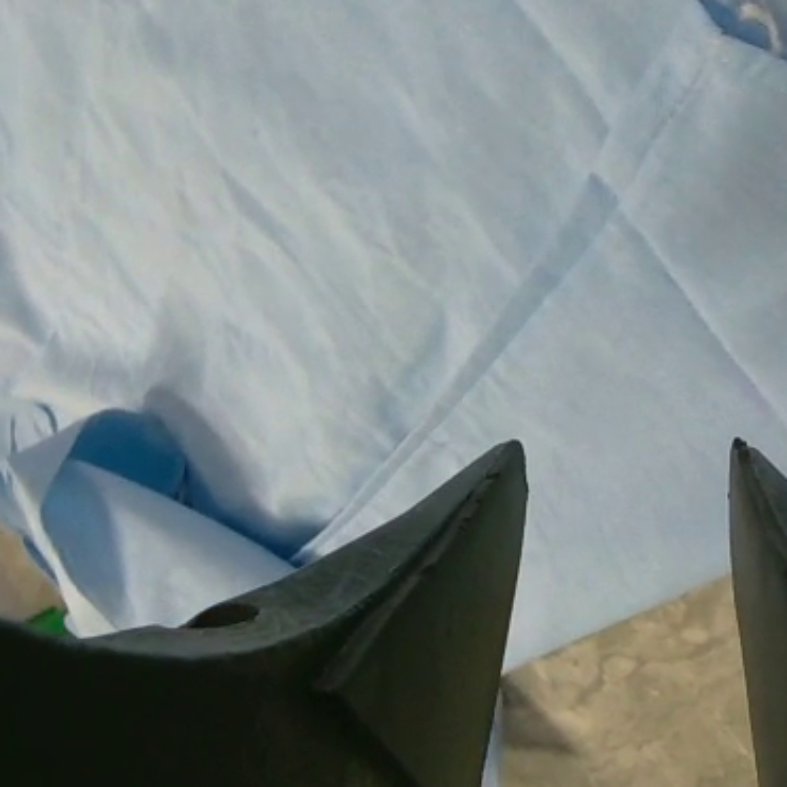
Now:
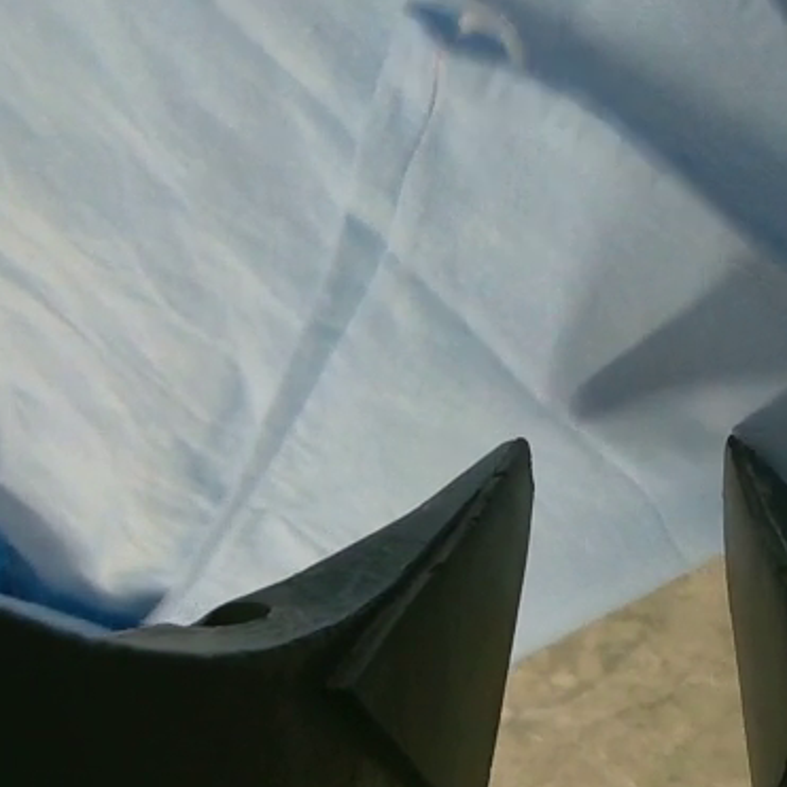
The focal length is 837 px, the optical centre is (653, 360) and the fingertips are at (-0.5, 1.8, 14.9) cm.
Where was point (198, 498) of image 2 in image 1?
[378, 433]
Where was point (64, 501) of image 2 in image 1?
[250, 429]
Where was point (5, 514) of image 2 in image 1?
[192, 436]
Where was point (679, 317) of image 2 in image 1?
out of view
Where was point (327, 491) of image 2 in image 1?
[508, 429]
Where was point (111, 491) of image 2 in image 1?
[299, 421]
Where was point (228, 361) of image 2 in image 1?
[437, 308]
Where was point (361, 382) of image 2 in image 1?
[567, 326]
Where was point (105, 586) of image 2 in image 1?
[272, 510]
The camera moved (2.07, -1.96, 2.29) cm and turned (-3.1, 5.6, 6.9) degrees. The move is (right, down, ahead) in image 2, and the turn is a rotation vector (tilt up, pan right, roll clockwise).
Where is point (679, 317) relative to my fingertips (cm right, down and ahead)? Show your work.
Match in image 1: out of view, so can't triangulate
Estimated depth ≈ 13.8 cm
Right of the camera = (x − centre x) × depth ÷ focal length = (679 − 653) × 13.8 ÷ 837 = 0.4 cm
Down from the camera = (y − centre y) × depth ÷ focal length = (317 − 360) × 13.8 ÷ 837 = -0.7 cm
From the fingertips = (right, down, depth) − fingertips = (0.4, -0.7, 13.8) − (-0.5, 1.8, 14.9) = (0.9, -2.5, -1.1) cm
If I closed now, would that point be between the fingertips? no
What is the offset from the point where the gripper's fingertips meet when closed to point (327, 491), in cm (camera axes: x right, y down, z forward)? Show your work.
Match in image 1: (508, 429)
Lens distortion: small
Corrected for the turn = (508, 429) rotated by (3.1, -5.6, -6.9) degrees = (430, 407)
Shift in x = 430 − 327 = 103 px
Pixels from centre = 430 − 653 = -223 px
Depth = (focal length × move right − pixels from centre × move ahead) ÷ shift = (837 × 2.07 − (-223) × 2.29) ÷ 103 = (1732.59 − (-510.67)) ÷ 103 = 2243.26 ÷ 103 = 21.8 cm
Right of the camera = (x − centre x) × depth ÷ focal length = (327 − 653) × 21.8 ÷ 837 = -8.5 cm
Down from the camera = (y − centre y) × depth ÷ focal length = (491 − 360) × 21.8 ÷ 837 = 3.4 cm
From the fingertips = (right, down, depth) − fingertips = (-8.5, 3.4, 21.8) − (-0.5, 1.8, 14.9) = (-8.0, 1.6, 6.9) cm
If I closed now, would that point be between the fingertips? no
